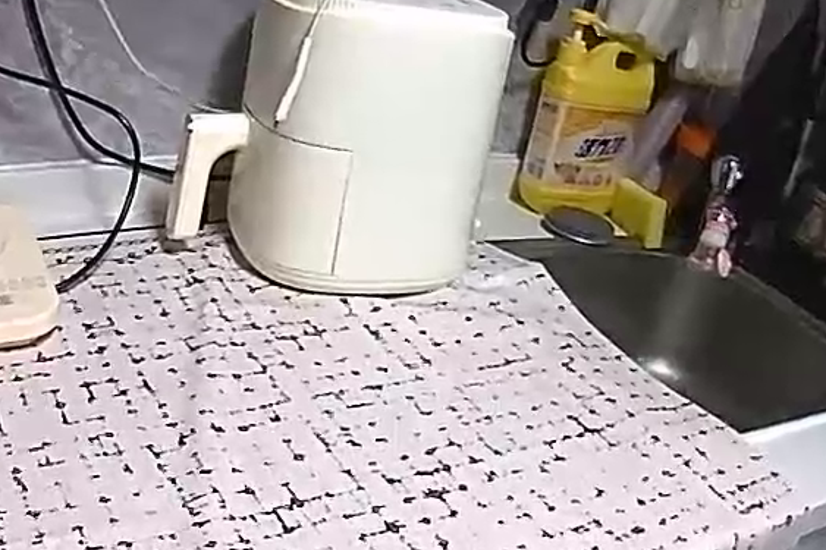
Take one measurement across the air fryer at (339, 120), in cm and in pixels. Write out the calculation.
True size: about 21.4 cm
Endpoints: (241, 99), (489, 152)
Size in pixels = sqrt((489 - 241)^2 + (152 - 99)^2) = 254 px
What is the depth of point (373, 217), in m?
0.72
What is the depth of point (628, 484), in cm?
61.9
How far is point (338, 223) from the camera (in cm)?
72.1
